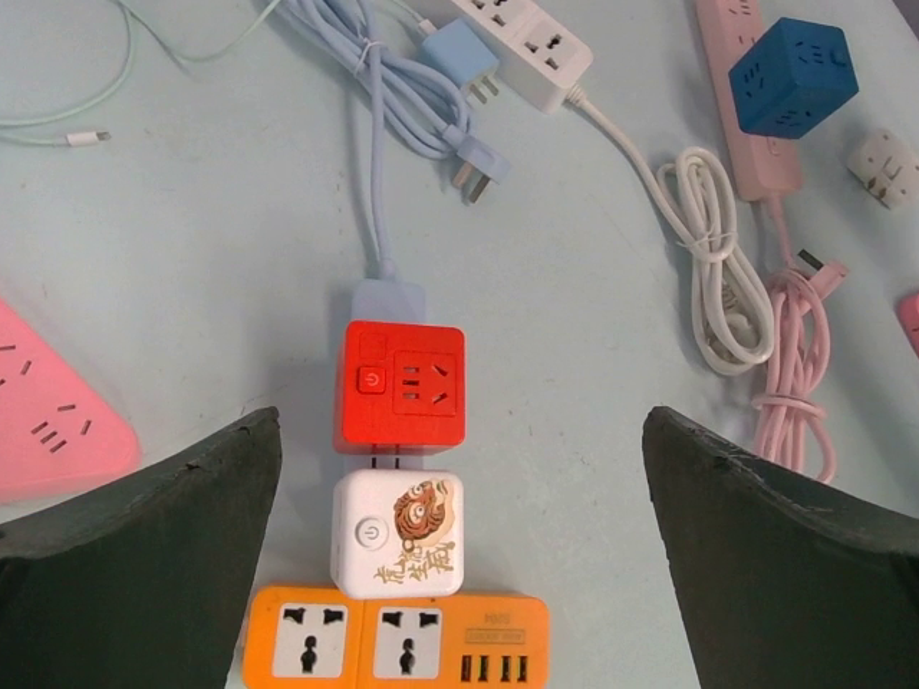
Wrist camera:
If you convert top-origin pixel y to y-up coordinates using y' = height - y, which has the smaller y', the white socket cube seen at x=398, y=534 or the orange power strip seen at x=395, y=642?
the orange power strip
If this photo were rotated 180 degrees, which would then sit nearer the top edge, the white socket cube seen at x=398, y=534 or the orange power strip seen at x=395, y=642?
the orange power strip
